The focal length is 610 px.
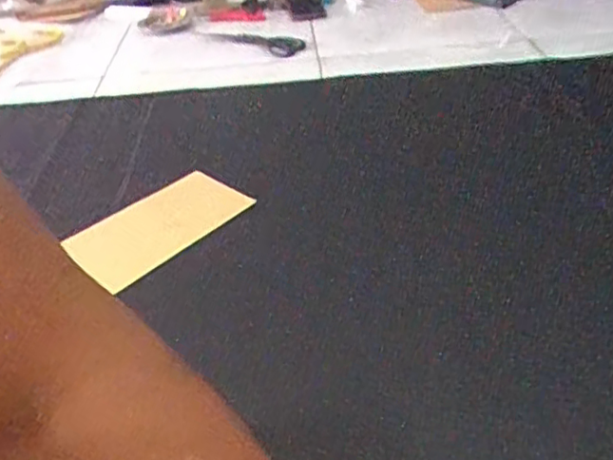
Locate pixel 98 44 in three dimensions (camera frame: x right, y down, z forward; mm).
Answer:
(-443, -396, 1304)

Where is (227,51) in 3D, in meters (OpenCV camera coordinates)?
(-0.155, -0.350, 1.197)

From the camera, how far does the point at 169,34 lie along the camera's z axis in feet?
4.176

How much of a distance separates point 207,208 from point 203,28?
566mm

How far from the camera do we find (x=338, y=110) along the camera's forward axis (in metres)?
0.924

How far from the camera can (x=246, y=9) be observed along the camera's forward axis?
1301mm

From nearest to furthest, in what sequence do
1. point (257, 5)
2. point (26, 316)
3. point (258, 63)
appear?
point (26, 316) < point (258, 63) < point (257, 5)

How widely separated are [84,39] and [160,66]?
206mm

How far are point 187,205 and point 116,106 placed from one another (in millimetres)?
298

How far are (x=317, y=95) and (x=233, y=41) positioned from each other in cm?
32.2

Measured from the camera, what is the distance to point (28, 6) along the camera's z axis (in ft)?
4.923

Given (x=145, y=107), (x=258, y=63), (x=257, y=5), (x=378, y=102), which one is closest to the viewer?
(x=378, y=102)

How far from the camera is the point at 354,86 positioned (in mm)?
952

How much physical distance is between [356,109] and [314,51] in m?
0.225

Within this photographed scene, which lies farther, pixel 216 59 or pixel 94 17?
pixel 94 17

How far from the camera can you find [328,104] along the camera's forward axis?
0.930 metres

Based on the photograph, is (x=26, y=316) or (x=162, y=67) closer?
(x=26, y=316)

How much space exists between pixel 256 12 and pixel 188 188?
585 millimetres

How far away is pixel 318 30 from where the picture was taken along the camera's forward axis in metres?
1.243

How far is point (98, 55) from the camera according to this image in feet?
4.243

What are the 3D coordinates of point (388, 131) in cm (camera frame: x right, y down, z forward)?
(12.0, -14.4, 88.4)

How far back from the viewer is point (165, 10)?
52.97 inches
